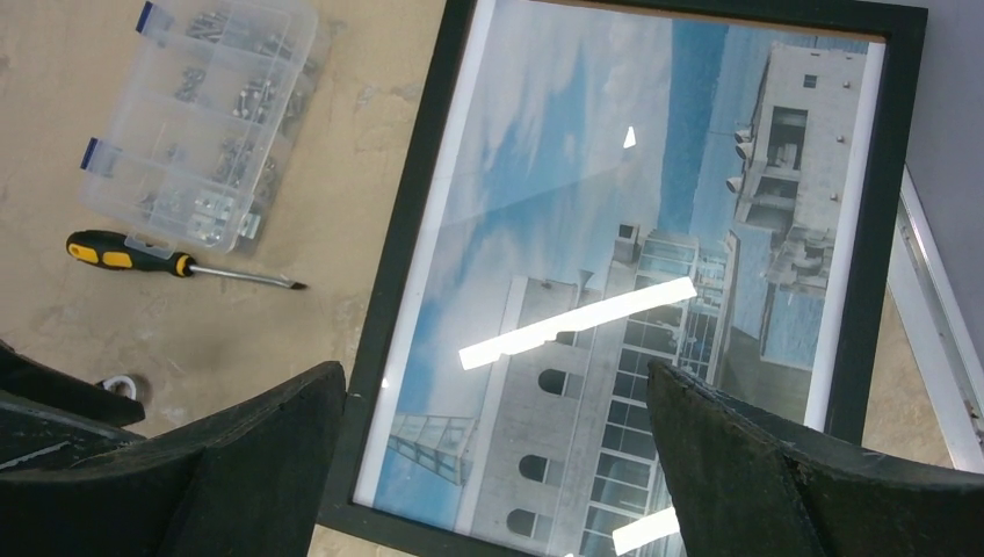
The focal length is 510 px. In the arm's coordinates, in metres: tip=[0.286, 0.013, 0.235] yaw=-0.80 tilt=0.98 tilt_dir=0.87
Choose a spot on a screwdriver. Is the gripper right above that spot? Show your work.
Screwdriver: pixel (96, 246)
Spot straight below the gripper: (545, 371)
Gap right in the image ≈ -0.349 m
Gap up in the image ≈ 0.097 m
Image right, in the arm's axes = (cos(yaw), sin(yaw)) = (cos(-0.80), sin(-0.80)) = (0.697, -0.717)
Image up, in the arm's axes = (-sin(yaw), cos(yaw)) = (0.717, 0.697)
Move = gap right × image right + gap up × image up = -0.349 × (0.697, -0.717) + 0.097 × (0.717, 0.697) = (-0.174, 0.318) m
Target = tip + move = (0.286, 0.013) + (-0.174, 0.318) = (0.112, 0.331) m
Distance to move = √((-0.174)² + 0.318²) = 0.362 m
Lined up (within 0.02 m)? 0.362 ≥ 0.02, so no
